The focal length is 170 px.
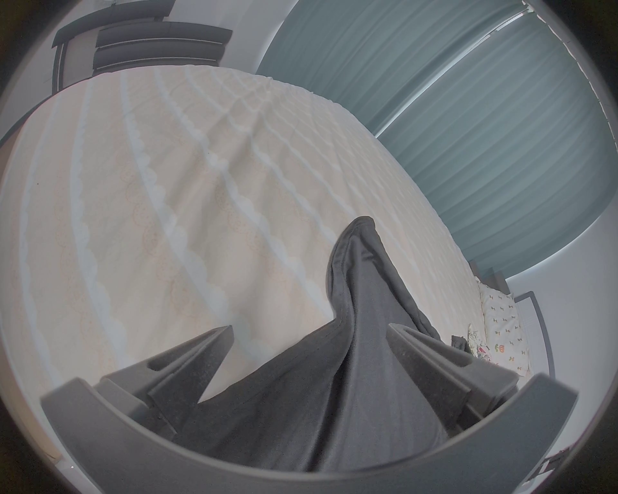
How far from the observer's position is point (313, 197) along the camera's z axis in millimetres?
232

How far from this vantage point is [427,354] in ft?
0.17

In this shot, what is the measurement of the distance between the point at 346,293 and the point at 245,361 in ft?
0.37

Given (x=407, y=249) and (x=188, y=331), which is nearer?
(x=188, y=331)

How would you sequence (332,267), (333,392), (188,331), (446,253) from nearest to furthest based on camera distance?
(188,331) < (333,392) < (332,267) < (446,253)

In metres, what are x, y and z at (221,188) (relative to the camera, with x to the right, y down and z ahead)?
(-0.089, -0.059, 0.154)

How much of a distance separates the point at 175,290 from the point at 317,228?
0.525ft

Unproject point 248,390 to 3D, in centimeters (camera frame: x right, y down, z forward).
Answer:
(-4.0, 9.6, 8.6)

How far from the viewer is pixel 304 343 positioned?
5.02 inches

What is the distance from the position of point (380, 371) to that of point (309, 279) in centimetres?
13.5

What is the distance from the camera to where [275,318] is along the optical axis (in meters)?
0.13

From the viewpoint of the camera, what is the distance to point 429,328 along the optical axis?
0.775ft

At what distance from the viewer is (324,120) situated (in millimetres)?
469

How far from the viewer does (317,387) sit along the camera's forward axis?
0.370ft

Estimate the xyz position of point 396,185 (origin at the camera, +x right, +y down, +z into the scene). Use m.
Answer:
(0.318, -0.222, 0.544)

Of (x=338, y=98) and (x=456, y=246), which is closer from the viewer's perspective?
(x=456, y=246)

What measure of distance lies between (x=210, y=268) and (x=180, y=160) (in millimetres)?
129

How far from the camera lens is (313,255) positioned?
0.599 feet

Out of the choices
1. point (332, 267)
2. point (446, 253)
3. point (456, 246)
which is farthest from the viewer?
point (456, 246)

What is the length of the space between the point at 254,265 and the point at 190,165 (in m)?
0.13

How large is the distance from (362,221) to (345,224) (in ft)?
0.10

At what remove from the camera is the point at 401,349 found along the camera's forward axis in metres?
0.07

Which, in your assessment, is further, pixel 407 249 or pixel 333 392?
pixel 407 249
